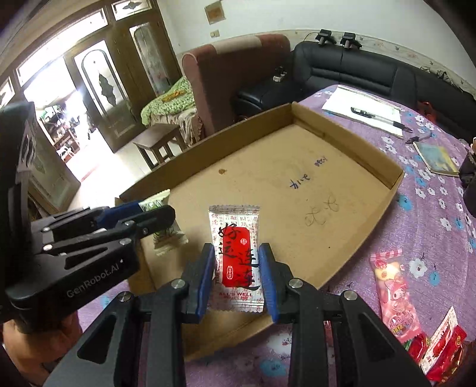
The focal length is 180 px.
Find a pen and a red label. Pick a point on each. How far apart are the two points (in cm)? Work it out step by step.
Pen: pixel (359, 112), depth ≈ 29.3 cm
Red label: pixel (235, 251), depth ≈ 11.4 cm
Gap across the image ≈ 34.5 cm
Depth gap = 29.3 - 11.4 = 17.9 cm
Distance = √(gap across the image² + depth gap²) = √(34.5² + 17.9²) = 38.9 cm
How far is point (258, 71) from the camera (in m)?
1.128
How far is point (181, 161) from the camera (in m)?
0.226
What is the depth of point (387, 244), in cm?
14.0
